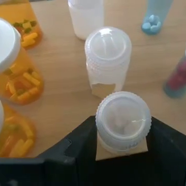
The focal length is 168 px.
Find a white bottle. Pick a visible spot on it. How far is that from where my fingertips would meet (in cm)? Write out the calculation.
Where the fingertips would meet: pixel (121, 124), depth ≈ 11.0 cm
White bottle: pixel (123, 116), depth ≈ 9.5 cm
Forward = object depth - fingertip depth = 9.5 - 11.0 = -1.5 cm
Right of the fingertips ≈ 0.0 cm
Down from the fingertips ≈ -0.7 cm
Straight-line distance = √(forward² + right² + down²) = √((-1.5)² + 0.0² + (-0.7)²) = 1.7 cm
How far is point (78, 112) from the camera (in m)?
0.156
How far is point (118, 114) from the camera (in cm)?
9.5
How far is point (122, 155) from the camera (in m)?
0.146
